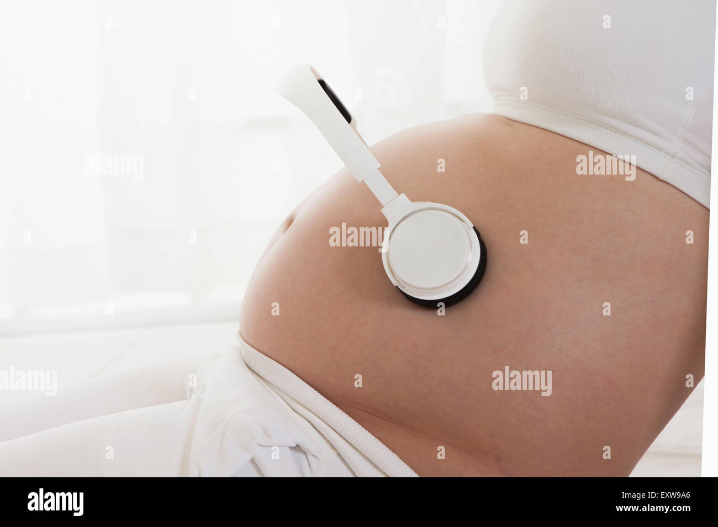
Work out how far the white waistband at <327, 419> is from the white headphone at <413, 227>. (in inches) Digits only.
5.5
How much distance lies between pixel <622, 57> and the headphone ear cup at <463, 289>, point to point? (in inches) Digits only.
7.6
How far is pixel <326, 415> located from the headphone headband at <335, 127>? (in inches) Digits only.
7.5
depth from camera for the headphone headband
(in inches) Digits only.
18.5
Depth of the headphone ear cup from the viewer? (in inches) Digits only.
18.0
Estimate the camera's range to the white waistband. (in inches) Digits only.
18.8
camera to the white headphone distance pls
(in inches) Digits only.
18.2
